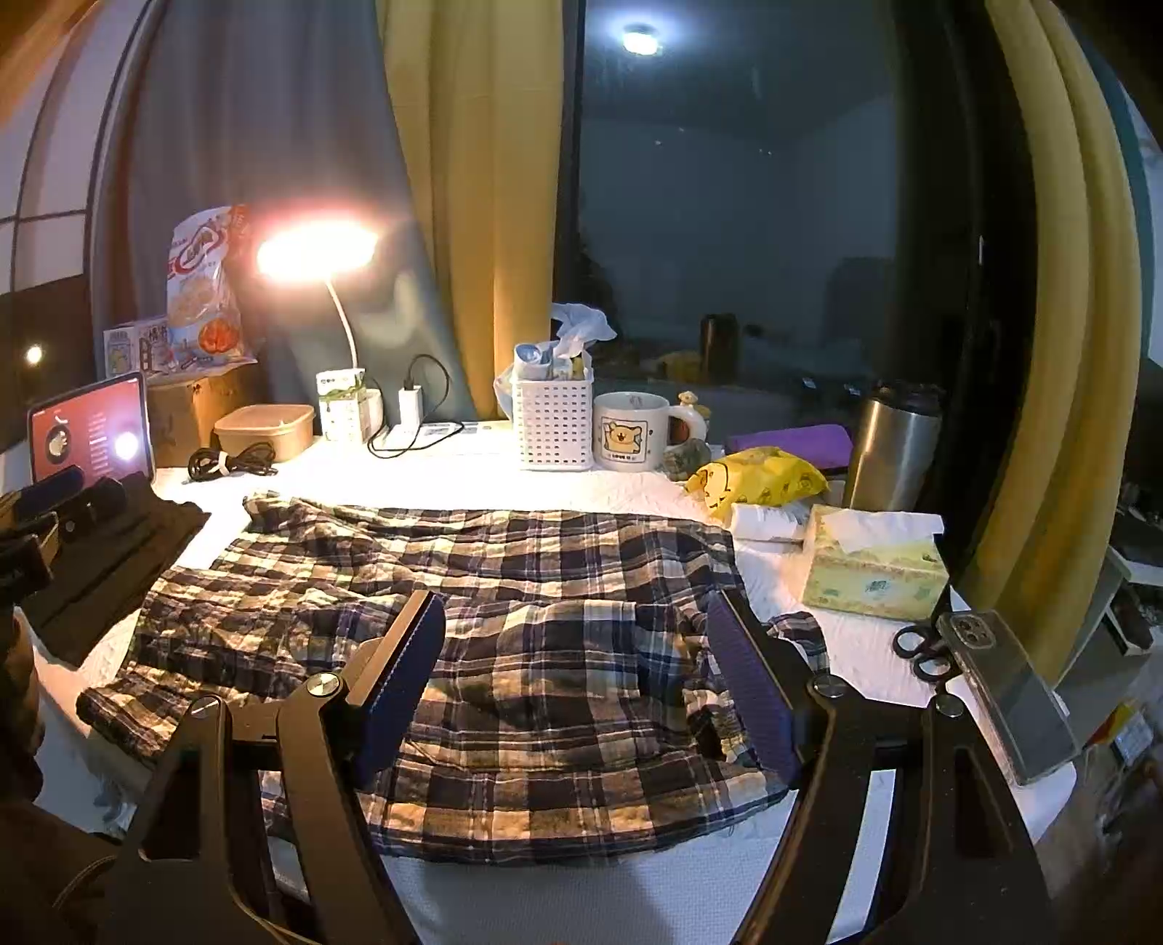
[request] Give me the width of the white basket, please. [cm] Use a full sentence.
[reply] For the white basket, the width is 9.3 cm.
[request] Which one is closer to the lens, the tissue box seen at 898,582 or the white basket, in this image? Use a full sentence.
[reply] Looking at the tissue box seen at 898,582 and the white basket, the camera sits closer to the tissue box.
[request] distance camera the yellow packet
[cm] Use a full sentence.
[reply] The depth at the yellow packet is 41.4 cm.
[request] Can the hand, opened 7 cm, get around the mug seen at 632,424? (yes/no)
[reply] No
